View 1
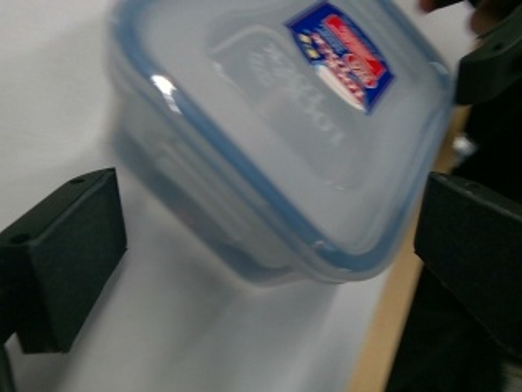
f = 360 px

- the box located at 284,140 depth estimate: 9 centimeters
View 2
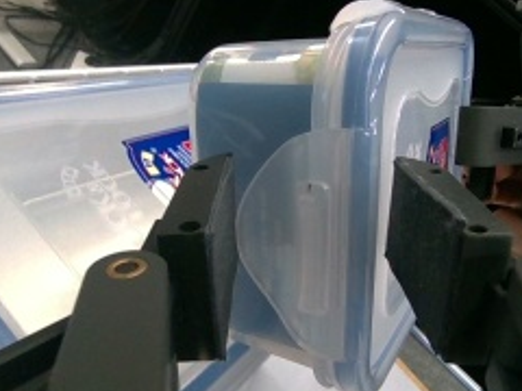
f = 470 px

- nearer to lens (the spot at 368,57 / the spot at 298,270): the spot at 368,57
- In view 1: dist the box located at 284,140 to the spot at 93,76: 8 centimeters
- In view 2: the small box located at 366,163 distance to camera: 12 centimeters
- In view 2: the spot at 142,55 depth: 171 centimeters
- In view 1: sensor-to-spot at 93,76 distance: 12 centimeters
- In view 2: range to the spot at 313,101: 12 centimeters
